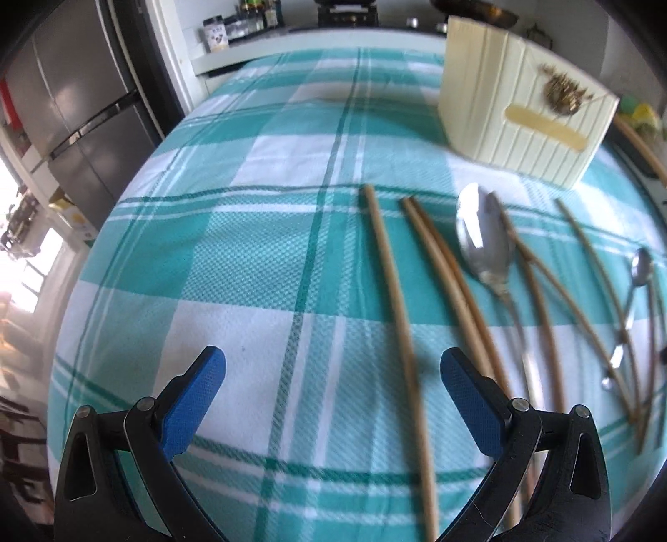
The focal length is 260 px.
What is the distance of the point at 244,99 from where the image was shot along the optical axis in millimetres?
297

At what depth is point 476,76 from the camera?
12.5 centimetres

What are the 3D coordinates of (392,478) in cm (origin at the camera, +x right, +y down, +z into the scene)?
(2.7, 9.1, 8.7)

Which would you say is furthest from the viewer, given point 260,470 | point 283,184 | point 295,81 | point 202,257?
point 295,81

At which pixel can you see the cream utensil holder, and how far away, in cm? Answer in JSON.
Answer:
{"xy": [521, 113], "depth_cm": 12.9}

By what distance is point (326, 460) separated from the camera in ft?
0.308

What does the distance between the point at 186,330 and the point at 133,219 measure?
0.476 ft

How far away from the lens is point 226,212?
0.567 ft

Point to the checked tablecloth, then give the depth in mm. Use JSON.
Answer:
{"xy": [259, 267], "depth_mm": 147}

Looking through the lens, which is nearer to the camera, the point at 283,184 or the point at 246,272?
the point at 246,272

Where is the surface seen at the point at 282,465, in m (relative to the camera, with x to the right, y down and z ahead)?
(-0.022, 0.087, 0.093)

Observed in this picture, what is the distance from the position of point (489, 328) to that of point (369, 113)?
23.8 cm

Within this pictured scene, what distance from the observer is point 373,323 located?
12.6 cm

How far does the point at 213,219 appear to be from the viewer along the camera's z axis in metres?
0.171

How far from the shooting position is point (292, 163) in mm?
195

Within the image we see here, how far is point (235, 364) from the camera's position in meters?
0.119

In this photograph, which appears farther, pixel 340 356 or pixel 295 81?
pixel 295 81

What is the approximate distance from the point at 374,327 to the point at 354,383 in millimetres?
29

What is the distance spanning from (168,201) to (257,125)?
0.128 metres
